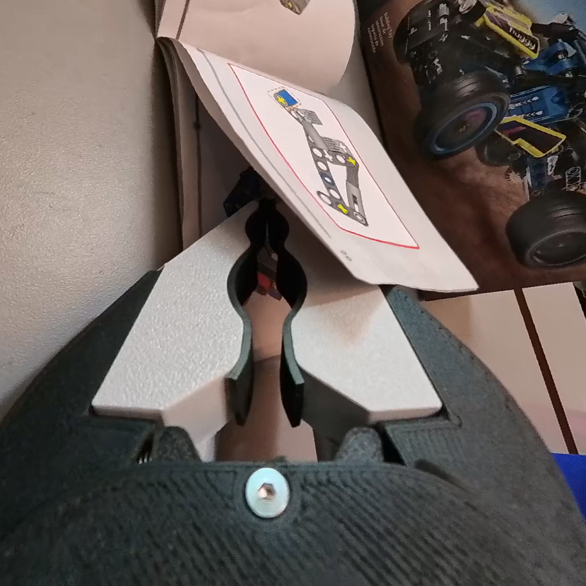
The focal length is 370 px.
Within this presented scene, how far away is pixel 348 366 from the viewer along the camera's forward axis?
7.5 cm

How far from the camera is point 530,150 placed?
0.581 feet

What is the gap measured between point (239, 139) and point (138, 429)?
0.081 m

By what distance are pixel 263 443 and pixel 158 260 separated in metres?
0.078

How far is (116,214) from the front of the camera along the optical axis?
0.118m

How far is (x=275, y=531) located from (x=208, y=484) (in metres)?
0.011

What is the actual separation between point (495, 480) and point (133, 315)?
0.071 m

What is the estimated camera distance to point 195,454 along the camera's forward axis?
61 millimetres

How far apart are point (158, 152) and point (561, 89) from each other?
0.181m

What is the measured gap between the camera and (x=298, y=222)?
114 millimetres

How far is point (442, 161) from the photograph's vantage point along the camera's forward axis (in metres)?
0.207

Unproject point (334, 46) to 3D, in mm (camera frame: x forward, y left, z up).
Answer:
(180, -22, 132)

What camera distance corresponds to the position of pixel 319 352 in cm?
7.7

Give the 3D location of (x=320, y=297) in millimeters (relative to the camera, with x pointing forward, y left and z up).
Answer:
(89, -6, 0)

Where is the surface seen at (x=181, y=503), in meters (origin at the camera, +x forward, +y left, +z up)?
(0.053, 0.015, -0.027)

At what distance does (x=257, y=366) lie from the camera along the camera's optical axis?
14.9 centimetres

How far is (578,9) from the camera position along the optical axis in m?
0.155

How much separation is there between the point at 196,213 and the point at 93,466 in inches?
3.80
